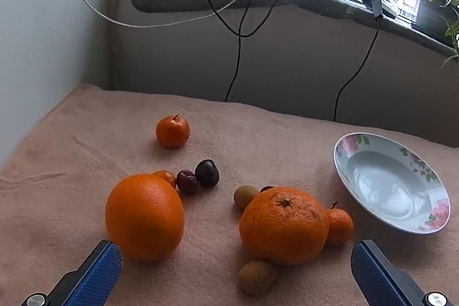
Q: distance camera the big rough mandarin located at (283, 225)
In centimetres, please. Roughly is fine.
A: 19 centimetres.
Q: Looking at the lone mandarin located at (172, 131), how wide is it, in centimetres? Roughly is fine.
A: 4 centimetres.
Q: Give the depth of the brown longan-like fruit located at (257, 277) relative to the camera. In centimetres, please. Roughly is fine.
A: 19 centimetres.
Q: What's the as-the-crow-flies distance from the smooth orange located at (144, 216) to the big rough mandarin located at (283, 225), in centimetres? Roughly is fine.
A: 10 centimetres.
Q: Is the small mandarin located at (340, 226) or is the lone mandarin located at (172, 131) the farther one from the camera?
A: The lone mandarin.
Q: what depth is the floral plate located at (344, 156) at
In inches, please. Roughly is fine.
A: 13 inches.
